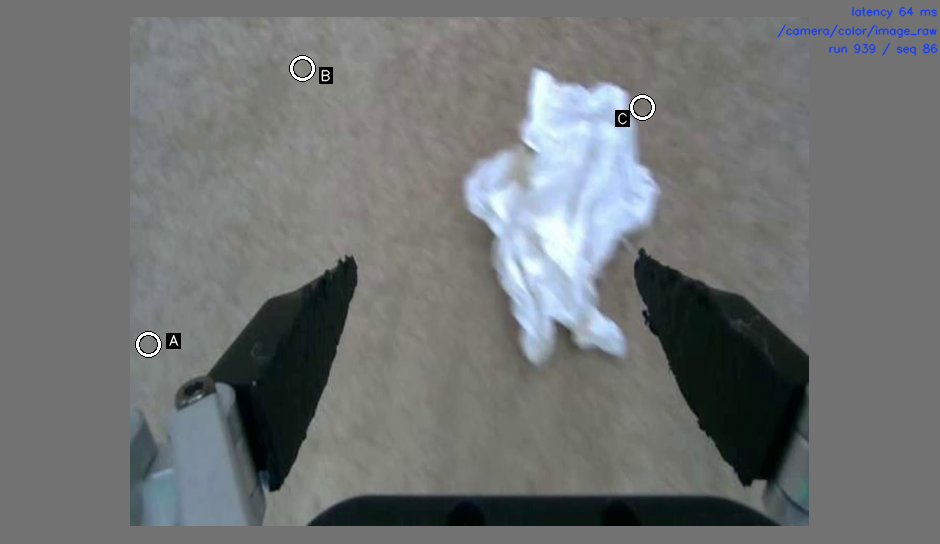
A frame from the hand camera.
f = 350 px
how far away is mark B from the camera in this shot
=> Maybe 23.3 cm.
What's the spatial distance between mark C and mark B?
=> Around 22.6 cm.
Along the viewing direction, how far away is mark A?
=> Maybe 21.5 cm.
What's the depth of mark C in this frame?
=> Mark C sits about 22.0 cm away.
